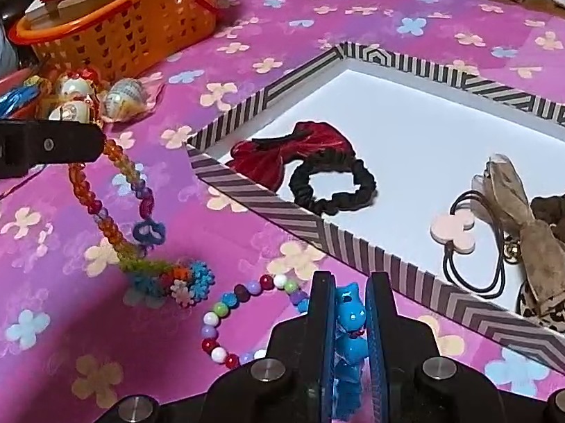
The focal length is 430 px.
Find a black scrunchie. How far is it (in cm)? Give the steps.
Pixel: (327, 161)
Edges: (291, 190), (369, 173)
Size in the image = √((369 − 291)² + (190 − 173)²) = 80 px
Actual size ≈ 6.2 cm
Distance = focal length × actual size ÷ size in the image = 430 × 6.2 ÷ 80 = 33.3 cm
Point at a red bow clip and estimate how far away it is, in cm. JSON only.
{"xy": [261, 158], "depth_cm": 34.7}
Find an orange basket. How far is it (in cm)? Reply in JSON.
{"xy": [126, 36], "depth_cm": 49.2}
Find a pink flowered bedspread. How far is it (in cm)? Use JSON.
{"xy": [37, 308], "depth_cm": 25.7}
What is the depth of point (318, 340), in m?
0.083
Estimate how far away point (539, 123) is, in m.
0.371
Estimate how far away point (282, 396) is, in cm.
6.8
